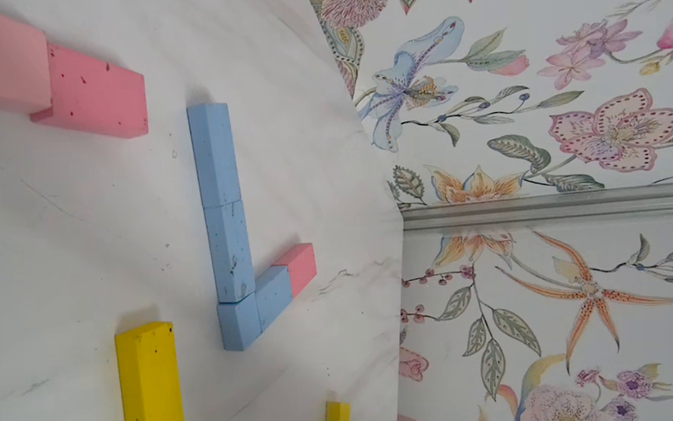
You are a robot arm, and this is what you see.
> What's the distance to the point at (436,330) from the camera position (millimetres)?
Approx. 887 mm
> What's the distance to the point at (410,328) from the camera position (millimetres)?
Approx. 901 mm
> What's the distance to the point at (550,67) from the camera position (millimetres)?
Approx. 701 mm
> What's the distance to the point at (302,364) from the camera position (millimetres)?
Approx. 429 mm
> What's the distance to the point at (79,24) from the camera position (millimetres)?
Approx. 216 mm
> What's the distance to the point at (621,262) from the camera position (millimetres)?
Approx. 867 mm
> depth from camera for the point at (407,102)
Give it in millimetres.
Approx. 759 mm
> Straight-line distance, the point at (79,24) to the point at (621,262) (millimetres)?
Approx. 865 mm
